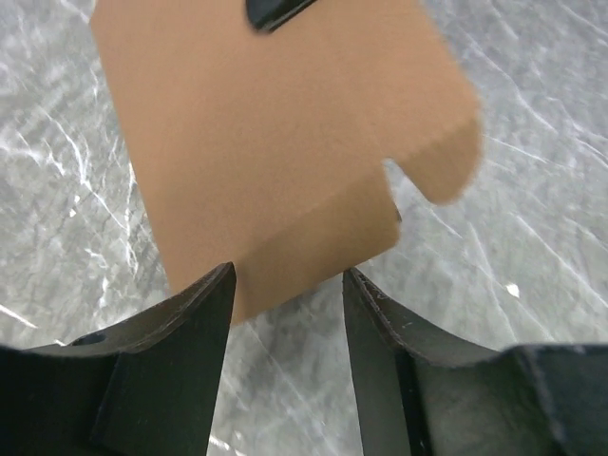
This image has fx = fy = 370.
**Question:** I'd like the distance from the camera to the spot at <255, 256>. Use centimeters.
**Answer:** 16.4 centimeters

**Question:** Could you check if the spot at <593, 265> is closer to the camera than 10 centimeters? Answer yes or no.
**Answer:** no

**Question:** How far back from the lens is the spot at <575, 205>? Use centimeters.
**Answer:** 28.6 centimeters

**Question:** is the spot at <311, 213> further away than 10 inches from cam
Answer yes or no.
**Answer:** no

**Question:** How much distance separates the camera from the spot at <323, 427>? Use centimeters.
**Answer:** 21.6 centimeters

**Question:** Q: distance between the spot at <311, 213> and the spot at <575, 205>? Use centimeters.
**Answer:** 25.3 centimeters

